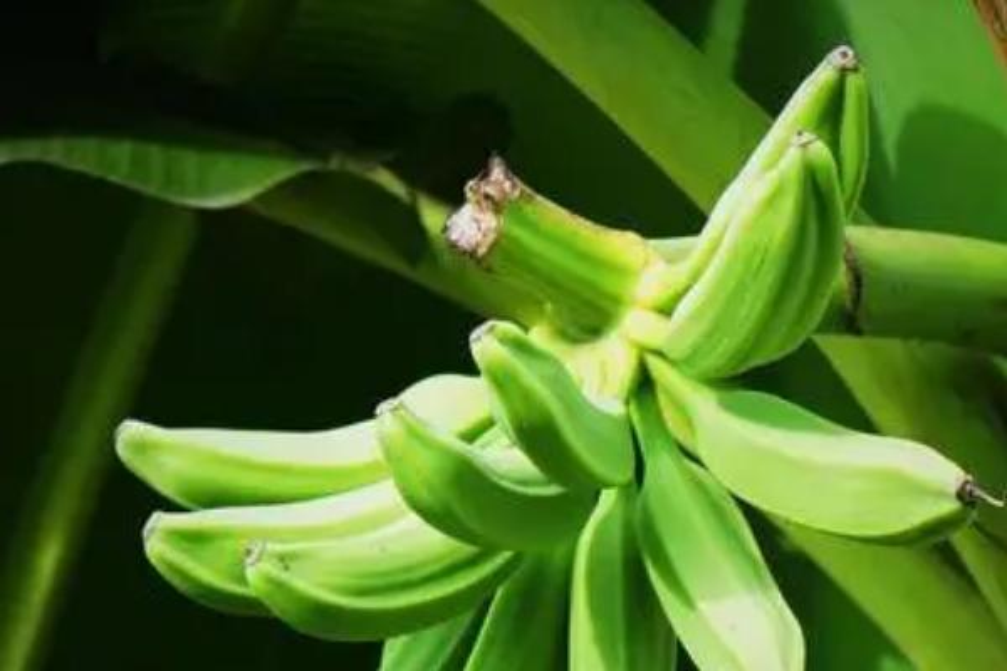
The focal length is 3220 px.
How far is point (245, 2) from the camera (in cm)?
156.7
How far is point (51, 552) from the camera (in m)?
1.617
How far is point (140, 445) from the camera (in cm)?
116.3
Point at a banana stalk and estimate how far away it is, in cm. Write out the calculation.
Position in the image: (547, 250)
Endpoints: (465, 202), (631, 297)
Size in the image = sqrt((631 - 465)**2 + (297 - 202)**2) = 191 px
True size ~ 6.6 cm
Depth = focal length * true size / size in the image = 3220 * 6.6 / 191 = 111.3 cm
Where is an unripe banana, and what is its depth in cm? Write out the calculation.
Position in the image: (284, 452)
Endpoints: (133, 472), (489, 415)
Size in the image = sqrt((489 - 133)**2 + (472 - 415)**2) = 361 px
True size ~ 12.9 cm
Depth = focal length * true size / size in the image = 3220 * 12.9 / 361 = 115.1 cm
